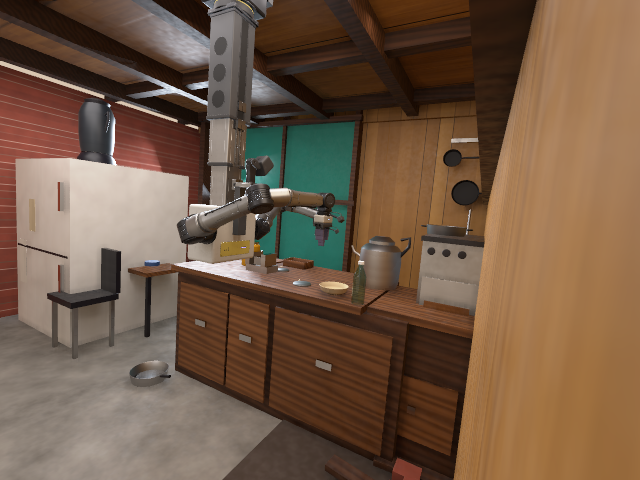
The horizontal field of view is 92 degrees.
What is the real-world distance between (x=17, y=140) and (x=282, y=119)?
2868mm

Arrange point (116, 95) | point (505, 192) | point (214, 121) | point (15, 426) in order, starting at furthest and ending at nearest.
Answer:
point (116, 95) → point (15, 426) → point (214, 121) → point (505, 192)

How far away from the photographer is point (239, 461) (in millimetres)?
1638

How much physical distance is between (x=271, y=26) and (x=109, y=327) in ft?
9.263

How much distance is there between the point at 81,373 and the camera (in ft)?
7.587

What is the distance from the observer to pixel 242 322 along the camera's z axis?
205.5 centimetres

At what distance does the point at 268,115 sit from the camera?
13.192 ft

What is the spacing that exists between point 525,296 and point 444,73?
10.449ft

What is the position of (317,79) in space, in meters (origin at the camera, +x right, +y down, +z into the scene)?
(-0.025, -1.603, 3.071)

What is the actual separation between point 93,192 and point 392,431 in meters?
2.962

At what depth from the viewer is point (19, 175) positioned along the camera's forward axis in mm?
2972

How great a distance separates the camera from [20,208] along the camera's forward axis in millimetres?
2999

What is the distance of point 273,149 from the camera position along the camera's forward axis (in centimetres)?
429.9

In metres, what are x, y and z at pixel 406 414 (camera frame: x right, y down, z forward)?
(0.464, 0.936, 1.649)

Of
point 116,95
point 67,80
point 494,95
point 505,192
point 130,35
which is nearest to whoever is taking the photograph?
point 505,192

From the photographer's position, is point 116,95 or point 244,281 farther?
point 116,95

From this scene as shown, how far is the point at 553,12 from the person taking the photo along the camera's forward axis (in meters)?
0.143

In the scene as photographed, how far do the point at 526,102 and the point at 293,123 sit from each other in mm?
4110

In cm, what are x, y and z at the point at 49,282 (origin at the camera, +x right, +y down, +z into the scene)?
(-245.5, 38.6, 279.1)

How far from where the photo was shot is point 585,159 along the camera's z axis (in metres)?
0.065

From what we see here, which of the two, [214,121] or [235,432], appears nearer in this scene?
[214,121]

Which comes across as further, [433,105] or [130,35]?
[433,105]

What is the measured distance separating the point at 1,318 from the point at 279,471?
3.454 m
